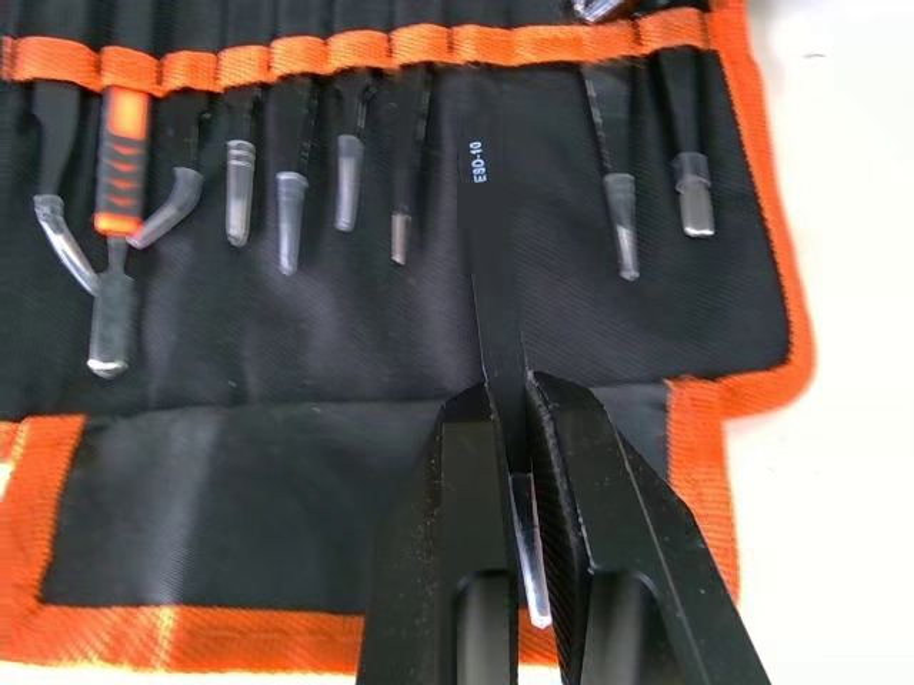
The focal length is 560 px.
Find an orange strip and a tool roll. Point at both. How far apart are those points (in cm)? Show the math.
Orange strip: pixel (189, 70), depth ≈ 14.1 cm
Tool roll: pixel (410, 203), depth ≈ 13.4 cm
Difference in the image plane ≈ 6.7 cm
Depth difference = 14.1 − 13.4 = 0.7 cm
Total distance = √(difference in the image plane² + depth difference²) = √(6.7² + 0.7²) = 6.7 cm
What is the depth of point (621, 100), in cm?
13.7
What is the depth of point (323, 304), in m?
0.131
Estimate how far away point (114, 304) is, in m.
0.130
